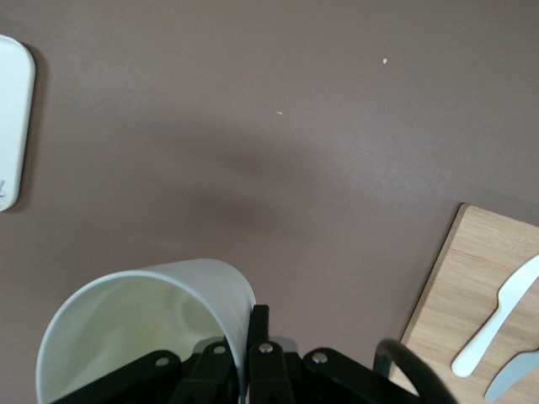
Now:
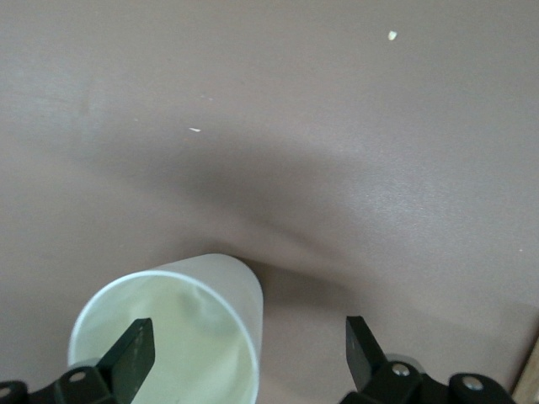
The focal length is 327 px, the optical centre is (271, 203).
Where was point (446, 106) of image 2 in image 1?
[413, 98]
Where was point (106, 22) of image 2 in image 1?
[230, 54]
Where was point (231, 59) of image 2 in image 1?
[300, 75]
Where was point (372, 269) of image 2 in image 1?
[375, 184]
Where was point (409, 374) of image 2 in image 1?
on the gripper
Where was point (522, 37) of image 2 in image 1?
[451, 63]
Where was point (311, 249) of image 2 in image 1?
[343, 175]
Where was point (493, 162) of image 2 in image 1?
[437, 127]
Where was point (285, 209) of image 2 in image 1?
[330, 155]
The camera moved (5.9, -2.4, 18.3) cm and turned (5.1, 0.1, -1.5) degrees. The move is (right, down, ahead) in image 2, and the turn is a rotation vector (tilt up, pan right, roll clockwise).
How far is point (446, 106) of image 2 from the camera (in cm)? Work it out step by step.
Match in image 1: (413, 98)
Lens distortion: small
With the camera's turn undone = (413, 98) rotated by (-5.1, -0.1, 1.5) degrees = (411, 133)
Shift in x = 411 − 446 = -35 px
Pixels from centre = 411 − 271 = 140 px
Depth = (focal length × move right − pixels from centre × move ahead) / shift = (327 × 5.9 − 140 × 18.3) / (-35) = (1929.3 − 2562) / (-35) = -632.7 / (-35) = 18.1 cm
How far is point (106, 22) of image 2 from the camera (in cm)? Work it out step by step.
Match in image 1: (230, 54)
Lens distortion: small
With the camera's turn undone = (230, 54) rotated by (-5.1, -0.1, 1.5) degrees = (234, 87)
Shift in x = 234 − 106 = 128 px
Pixels from centre = 234 − 271 = -37 px
Depth = (focal length × move right − pixels from centre × move ahead) / shift = (327 × 5.9 − (-37) × 18.3) / 128 = (1929.3 − (-677.1)) / 128 = 2606.4 / 128 = 20.4 cm
